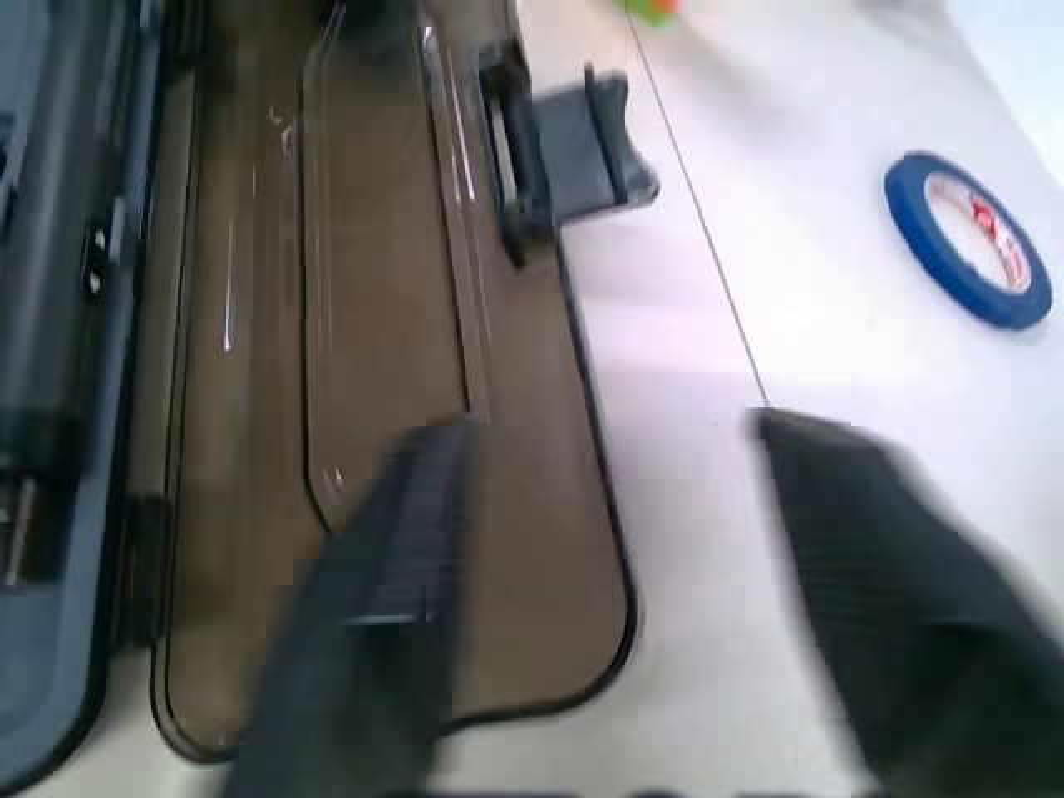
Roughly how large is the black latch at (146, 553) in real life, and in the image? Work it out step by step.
Physical size ≈ 2.9 cm
Edges: (136, 647), (152, 497)
Size in pixels = √((152 - 136)² + (647 - 497)²) = 151 px
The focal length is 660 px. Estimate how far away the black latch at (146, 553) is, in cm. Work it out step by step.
Distance = focal length × physical size / size in pixels = 660 × 2.9 / 151 = 12.7 cm
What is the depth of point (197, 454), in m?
0.141
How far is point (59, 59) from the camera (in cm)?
15.6
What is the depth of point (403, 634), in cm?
6.2
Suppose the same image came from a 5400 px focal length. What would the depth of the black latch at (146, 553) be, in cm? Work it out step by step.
Distance = focal length × physical size / size in pixels = 5400 × 2.9 / 151 = 103.7 cm
